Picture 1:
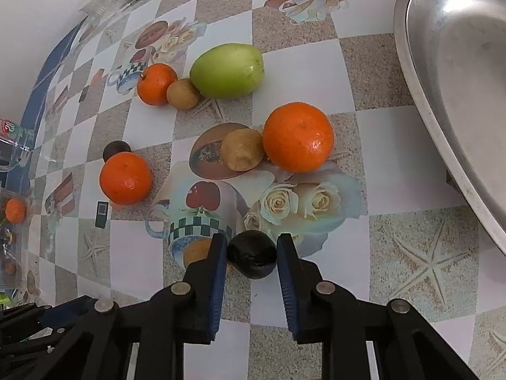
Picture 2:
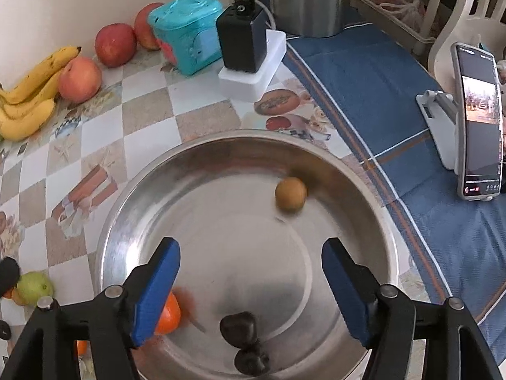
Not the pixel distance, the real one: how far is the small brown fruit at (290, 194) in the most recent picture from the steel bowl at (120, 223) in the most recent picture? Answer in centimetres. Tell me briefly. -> roughly 14.7 centimeters
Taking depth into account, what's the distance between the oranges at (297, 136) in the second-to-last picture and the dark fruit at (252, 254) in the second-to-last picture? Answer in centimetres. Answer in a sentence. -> It's about 6.1 centimeters.
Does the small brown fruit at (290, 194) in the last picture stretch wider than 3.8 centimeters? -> No
